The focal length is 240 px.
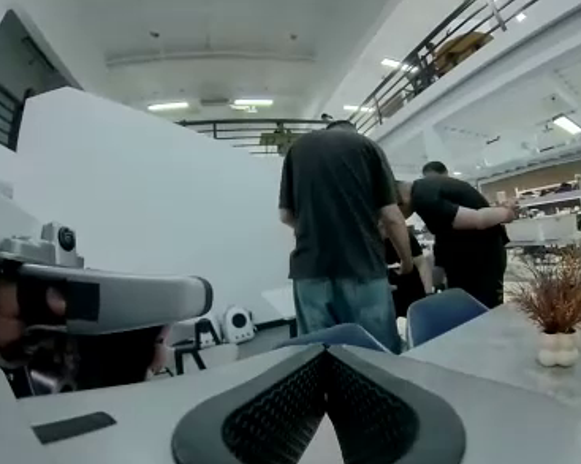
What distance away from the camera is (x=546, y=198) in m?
1.357

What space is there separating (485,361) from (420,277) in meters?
1.050

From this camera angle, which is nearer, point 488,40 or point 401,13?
point 488,40

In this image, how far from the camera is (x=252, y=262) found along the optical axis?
3107 mm

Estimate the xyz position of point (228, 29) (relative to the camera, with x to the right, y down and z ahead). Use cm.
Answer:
(-142.1, -418.4, 409.3)

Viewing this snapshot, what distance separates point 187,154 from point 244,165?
749 millimetres

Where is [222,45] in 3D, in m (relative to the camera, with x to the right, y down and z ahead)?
(-1.646, -4.139, 4.530)

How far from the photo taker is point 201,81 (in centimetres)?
557.1

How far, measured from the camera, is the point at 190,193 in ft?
9.514

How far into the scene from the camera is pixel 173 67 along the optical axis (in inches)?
192.80

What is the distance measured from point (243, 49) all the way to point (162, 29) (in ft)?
5.966

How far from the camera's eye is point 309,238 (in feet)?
2.898

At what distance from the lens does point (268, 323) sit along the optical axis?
3.079 meters

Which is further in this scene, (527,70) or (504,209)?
(527,70)

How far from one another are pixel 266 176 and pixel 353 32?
3.572 m

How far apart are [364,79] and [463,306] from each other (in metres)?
6.298

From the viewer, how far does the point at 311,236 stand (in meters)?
0.878

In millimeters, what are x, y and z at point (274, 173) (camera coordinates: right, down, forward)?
(-232, -821, 3318)

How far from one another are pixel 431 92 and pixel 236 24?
418.0cm

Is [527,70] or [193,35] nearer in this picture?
[527,70]

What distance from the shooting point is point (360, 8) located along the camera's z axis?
3238 mm

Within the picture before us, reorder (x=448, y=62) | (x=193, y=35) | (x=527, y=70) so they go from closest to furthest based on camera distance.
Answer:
(x=527, y=70) < (x=448, y=62) < (x=193, y=35)

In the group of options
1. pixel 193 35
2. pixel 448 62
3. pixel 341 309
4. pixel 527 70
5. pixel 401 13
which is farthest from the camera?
pixel 193 35
